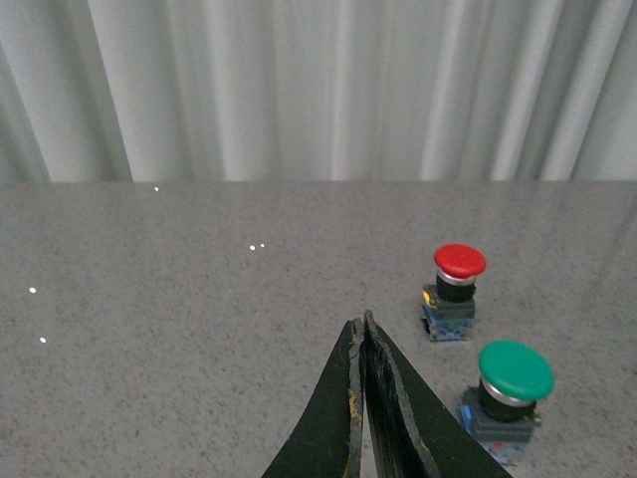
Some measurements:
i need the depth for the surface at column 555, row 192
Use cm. 60.3 cm.
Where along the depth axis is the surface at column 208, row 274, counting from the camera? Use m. 0.412 m.
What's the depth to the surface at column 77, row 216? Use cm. 52.9 cm.
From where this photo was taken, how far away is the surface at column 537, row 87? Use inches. 20.7 in.
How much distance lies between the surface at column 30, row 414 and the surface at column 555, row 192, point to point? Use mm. 680 mm.
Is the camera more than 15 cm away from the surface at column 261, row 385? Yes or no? Yes.
